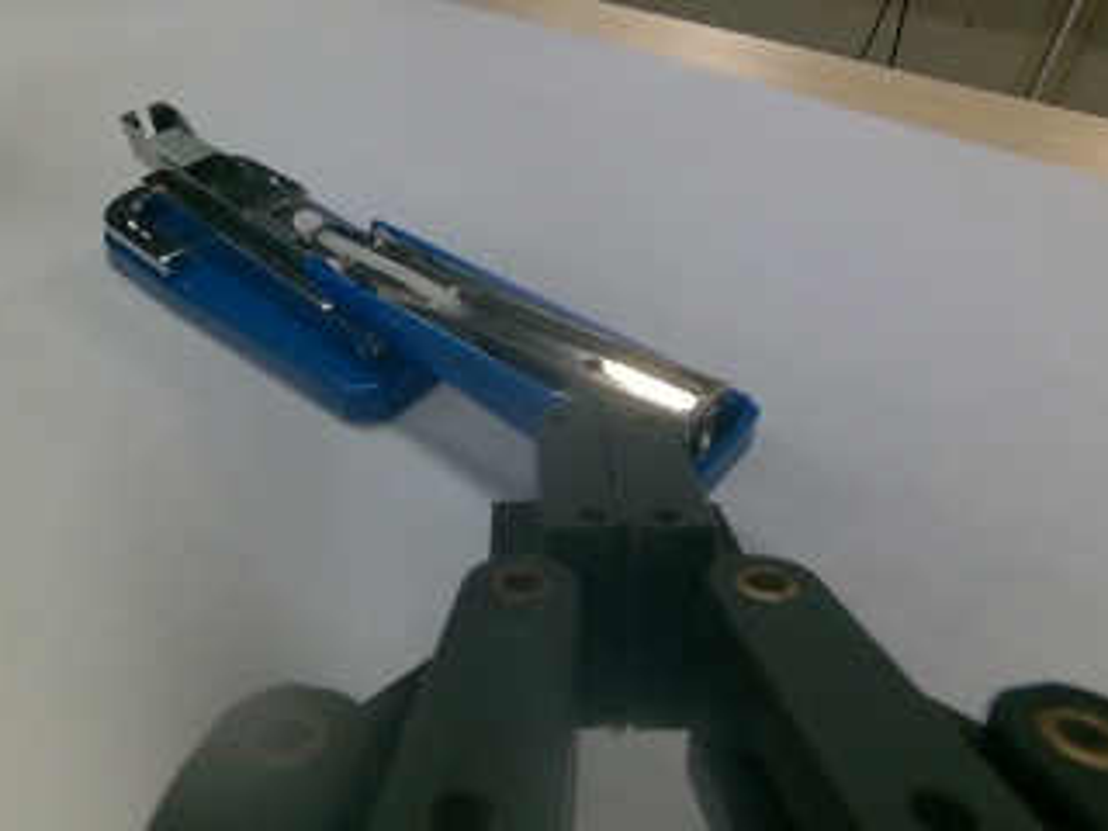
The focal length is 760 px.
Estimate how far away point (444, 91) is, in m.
0.324
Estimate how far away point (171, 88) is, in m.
0.338
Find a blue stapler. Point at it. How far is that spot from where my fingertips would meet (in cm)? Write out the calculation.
Where the fingertips would meet: pixel (588, 458), depth ≈ 11.2 cm
Blue stapler: pixel (344, 302), depth ≈ 18.6 cm
Forward = object depth - fingertip depth = 18.6 - 11.2 = 7.4 cm
Right of the fingertips ≈ -5.4 cm
Down from the fingertips ≈ -3.4 cm
Total distance = √(forward² + right² + down²) = √(7.4² + (-5.4)² + (-3.4)²) = 9.8 cm
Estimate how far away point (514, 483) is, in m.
0.177
